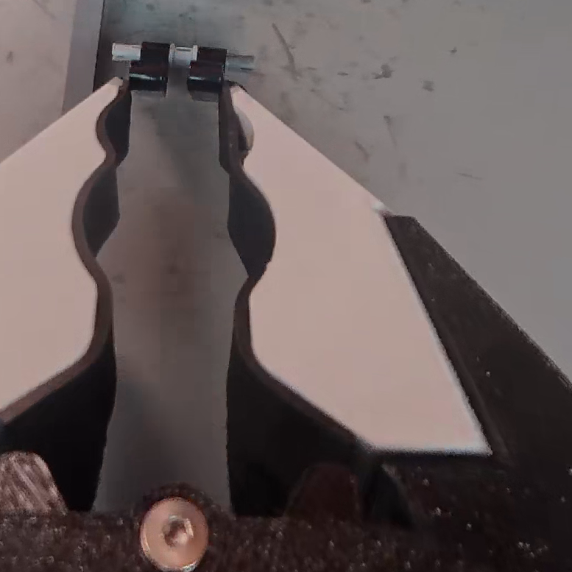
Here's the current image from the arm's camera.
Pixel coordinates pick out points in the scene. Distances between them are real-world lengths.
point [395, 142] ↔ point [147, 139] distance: 7.5 cm
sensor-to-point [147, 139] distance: 16.3 cm
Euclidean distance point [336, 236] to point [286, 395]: 3.0 cm
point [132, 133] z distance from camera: 16.2 cm
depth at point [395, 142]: 18.3 cm
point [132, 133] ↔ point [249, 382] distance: 10.9 cm
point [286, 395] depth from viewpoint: 7.4 cm
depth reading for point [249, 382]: 7.6 cm
